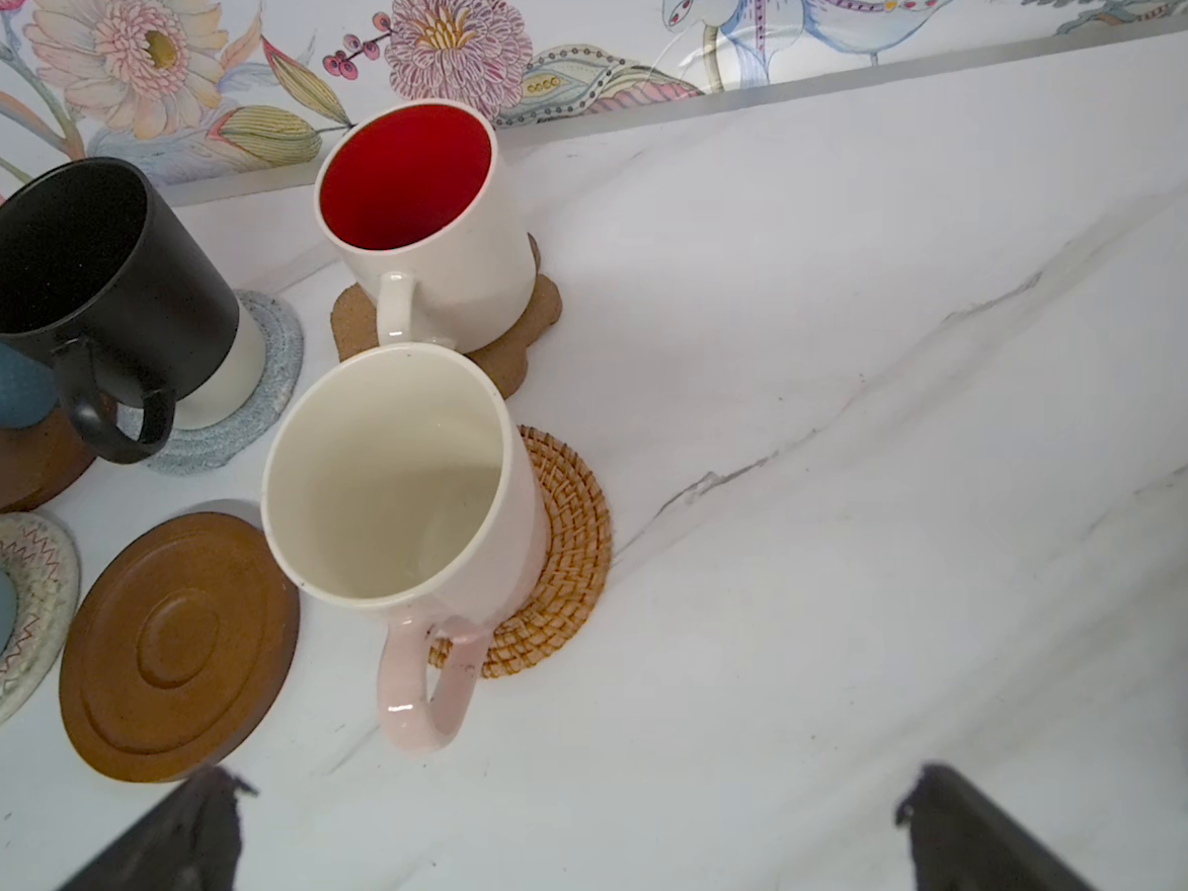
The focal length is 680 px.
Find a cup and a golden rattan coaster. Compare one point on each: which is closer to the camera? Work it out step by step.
Cup: at (378, 186), depth ≈ 33.0 cm
Golden rattan coaster: at (533, 634), depth ≈ 28.1 cm
Depths: 28.1 < 33.0
Answer: golden rattan coaster
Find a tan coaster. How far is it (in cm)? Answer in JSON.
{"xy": [505, 355], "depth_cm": 34.3}
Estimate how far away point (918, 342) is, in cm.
31.3
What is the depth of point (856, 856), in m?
0.234
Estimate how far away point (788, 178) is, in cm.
36.7
